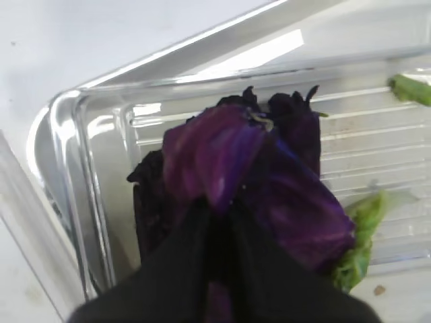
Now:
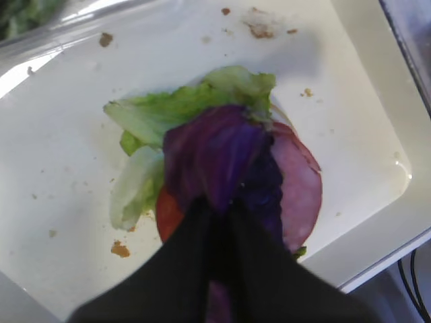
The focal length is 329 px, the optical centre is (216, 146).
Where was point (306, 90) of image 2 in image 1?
out of view
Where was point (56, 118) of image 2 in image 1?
out of view
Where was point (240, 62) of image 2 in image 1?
out of view
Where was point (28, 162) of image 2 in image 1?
out of view
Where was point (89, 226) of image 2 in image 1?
out of view
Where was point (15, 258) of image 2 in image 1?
out of view
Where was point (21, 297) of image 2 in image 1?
out of view
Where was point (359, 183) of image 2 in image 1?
out of view
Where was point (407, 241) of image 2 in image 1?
out of view
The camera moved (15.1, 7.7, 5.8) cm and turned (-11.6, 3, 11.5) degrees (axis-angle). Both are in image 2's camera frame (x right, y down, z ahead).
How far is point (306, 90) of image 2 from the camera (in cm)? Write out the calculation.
In image 1: out of view, so can't triangulate
Depth: about 18.1 cm
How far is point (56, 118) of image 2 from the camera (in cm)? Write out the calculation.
In image 1: out of view, so can't triangulate
Depth: about 16.7 cm
